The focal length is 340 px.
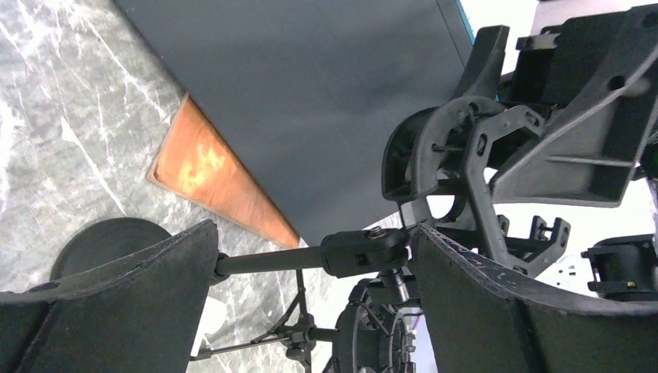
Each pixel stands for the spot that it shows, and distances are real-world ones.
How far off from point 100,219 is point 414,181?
11.31 inches

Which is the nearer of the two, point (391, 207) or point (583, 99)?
point (583, 99)

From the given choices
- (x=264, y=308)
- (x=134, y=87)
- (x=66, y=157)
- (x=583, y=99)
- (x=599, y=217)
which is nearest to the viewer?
(x=583, y=99)

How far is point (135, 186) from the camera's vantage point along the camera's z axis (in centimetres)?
33.3

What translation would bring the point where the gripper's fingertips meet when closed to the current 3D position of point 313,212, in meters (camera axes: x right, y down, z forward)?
(-0.012, 0.014, 0.287)

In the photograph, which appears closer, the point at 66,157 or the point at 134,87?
the point at 66,157

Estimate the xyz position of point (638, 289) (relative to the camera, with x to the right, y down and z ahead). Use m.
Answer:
(0.389, 0.126, 0.416)

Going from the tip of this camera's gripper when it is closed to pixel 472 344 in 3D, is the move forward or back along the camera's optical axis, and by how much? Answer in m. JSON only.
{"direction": "back", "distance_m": 0.063}

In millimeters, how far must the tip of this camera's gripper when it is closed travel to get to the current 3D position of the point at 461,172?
75

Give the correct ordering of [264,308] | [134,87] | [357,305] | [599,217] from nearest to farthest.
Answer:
[357,305]
[134,87]
[264,308]
[599,217]

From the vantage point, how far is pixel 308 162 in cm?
40.6

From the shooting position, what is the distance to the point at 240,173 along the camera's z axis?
1.389ft

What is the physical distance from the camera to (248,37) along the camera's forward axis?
34.3cm

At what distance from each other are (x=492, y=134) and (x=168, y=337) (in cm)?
16.0

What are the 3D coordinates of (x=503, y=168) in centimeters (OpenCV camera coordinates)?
(8.6, -1.0, 16.3)

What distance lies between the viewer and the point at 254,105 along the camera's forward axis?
1.231ft

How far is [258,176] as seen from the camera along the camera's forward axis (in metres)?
0.415

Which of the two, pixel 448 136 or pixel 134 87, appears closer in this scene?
pixel 448 136

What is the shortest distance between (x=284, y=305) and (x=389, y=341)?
0.839 feet

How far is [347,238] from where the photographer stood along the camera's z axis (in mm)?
183

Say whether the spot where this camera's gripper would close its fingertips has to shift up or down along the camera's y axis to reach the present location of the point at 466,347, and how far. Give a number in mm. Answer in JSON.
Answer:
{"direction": "down", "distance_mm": 25}

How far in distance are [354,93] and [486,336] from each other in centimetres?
32.2

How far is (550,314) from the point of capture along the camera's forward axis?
0.185 ft

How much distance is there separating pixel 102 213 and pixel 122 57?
0.544 feet

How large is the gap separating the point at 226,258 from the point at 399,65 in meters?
0.263

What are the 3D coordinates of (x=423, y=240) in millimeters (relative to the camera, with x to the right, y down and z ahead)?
(37, 20, 130)

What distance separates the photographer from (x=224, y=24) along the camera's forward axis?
1.109ft
